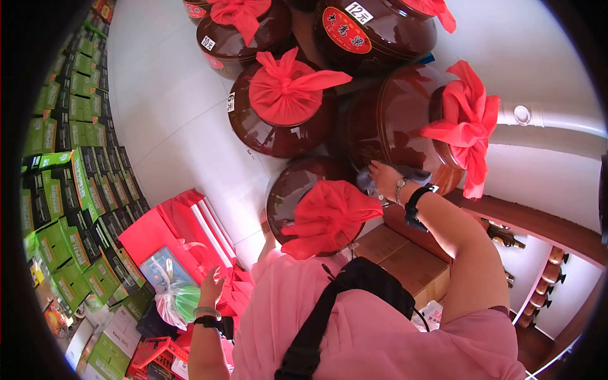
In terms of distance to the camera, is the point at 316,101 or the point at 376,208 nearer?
the point at 316,101

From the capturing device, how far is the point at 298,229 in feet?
1.997

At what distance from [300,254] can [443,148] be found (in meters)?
0.545

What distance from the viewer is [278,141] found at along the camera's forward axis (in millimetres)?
782

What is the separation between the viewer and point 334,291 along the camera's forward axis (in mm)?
477

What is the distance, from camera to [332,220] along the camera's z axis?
24.09 inches

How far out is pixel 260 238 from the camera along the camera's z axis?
117.9 centimetres

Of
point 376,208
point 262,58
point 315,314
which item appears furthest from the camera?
point 376,208

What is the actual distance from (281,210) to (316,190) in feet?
0.975

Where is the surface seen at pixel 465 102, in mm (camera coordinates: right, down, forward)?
(354, -232, 324)

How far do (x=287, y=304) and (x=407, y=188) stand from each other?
0.356 metres

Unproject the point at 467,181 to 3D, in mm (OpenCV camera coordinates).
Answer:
(381, -46, 390)

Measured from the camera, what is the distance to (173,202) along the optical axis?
71.4 cm

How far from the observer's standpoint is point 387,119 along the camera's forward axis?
74.5 centimetres

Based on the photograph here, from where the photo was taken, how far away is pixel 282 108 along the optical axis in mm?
539

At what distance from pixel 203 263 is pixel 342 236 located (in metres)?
0.630

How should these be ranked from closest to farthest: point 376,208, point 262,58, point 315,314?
point 315,314
point 262,58
point 376,208

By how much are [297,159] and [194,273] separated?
27.25 inches

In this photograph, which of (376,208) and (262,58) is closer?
(262,58)

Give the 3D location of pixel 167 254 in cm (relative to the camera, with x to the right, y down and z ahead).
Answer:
(-65.4, 24.3, 63.3)

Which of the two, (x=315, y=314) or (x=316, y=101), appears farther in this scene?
(x=316, y=101)

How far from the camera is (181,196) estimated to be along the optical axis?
32.34 inches

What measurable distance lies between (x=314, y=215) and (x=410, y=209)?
30.5 centimetres
